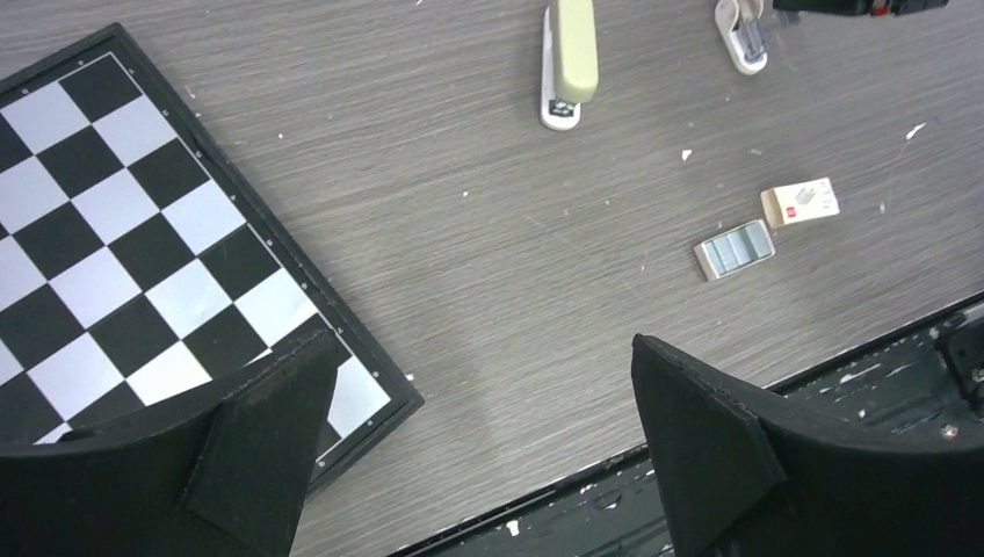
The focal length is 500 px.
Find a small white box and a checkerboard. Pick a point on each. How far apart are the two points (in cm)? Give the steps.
Small white box: at (801, 202), depth ≈ 39.0 cm
Checkerboard: at (158, 289), depth ≈ 29.5 cm
Offset in the image plane ≈ 44.6 cm
Depth offset = 39.0 - 29.5 = 9.5 cm
Straight-line distance = sqrt(offset in the image plane^2 + depth offset^2) = sqrt(44.6^2 + 9.5^2) = 45.6 cm
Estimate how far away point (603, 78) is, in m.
0.399
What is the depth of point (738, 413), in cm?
8.6
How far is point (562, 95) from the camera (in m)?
0.342
